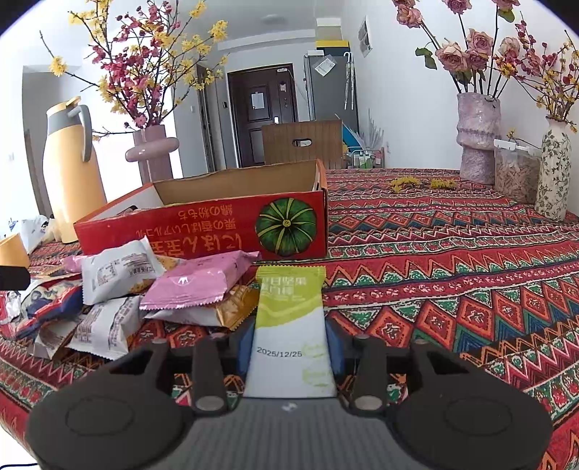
Need depth of point x=408, y=136 from the camera. Measure in meters. Use a full sentence. Answer: The distance between the lens and point x=408, y=136 is 1.361 m.
Need depth of the tablecloth at x=452, y=260 from the camera. Measure in meters. Use a full sentence. Answer: The distance between the lens and the tablecloth at x=452, y=260 is 0.234 m.
Need depth of the red box at x=217, y=224 from the camera. Measure in meters. Use a full sentence. Answer: The distance between the lens and the red box at x=217, y=224 is 0.254 m.
Need depth of point x=316, y=52 from the camera. Measure in meters. Use a full sentence. Answer: The distance between the lens and point x=316, y=52 is 2.391 m.
